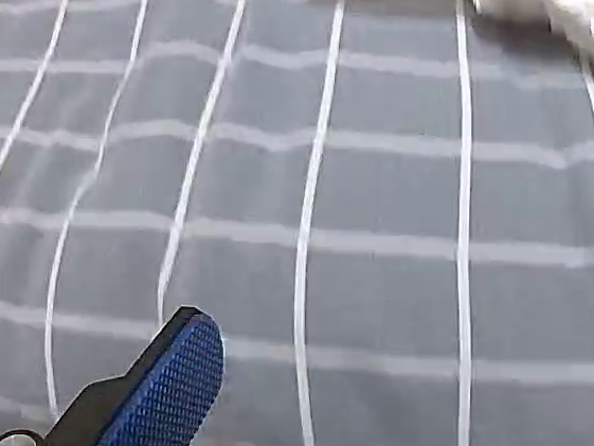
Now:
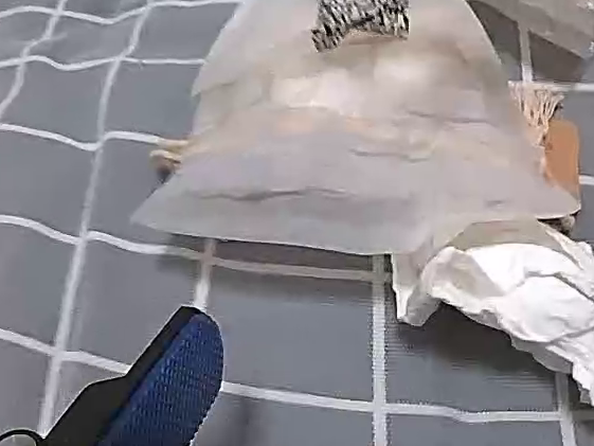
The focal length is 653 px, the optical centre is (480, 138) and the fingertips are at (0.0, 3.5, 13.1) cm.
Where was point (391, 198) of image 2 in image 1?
out of view
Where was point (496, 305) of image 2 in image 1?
out of view
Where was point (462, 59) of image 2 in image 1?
out of view
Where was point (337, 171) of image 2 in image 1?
out of view
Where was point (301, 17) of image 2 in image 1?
out of view
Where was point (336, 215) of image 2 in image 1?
out of view
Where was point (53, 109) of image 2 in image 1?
out of view
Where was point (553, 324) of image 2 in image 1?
[576, 1]
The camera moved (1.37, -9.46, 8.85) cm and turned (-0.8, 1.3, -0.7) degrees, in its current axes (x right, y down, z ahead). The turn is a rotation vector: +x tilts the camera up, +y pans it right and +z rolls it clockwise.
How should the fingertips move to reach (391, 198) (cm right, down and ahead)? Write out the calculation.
Same point in image 1: out of view, so can't triangulate
Depth by eye ≈ 15.9 cm
Right of the camera = (x - centre x) × depth / focal length = (391 - 480) × 15.9 / 653 = -2.2 cm
Down from the camera = (y - centre y) × depth / focal length = (198 - 138) × 15.9 / 653 = 1.5 cm
Offset = (right, down, depth) - fingertips = (-2.2, 1.5, 15.9) - (0.0, 3.5, 13.1) = (-2.2, -2.0, 2.8) cm
Between the fingers? no
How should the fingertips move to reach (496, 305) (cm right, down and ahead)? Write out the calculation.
Same point in image 1: out of view, so can't triangulate
Depth by eye ≈ 14.3 cm
Right of the camera ≈ 0.4 cm
Down from the camera ≈ 3.8 cm
Offset = (right, down, depth) - fingertips = (0.4, 3.8, 14.3) - (0.0, 3.5, 13.1) = (0.4, 0.3, 1.2) cm
Between the fingers? maybe
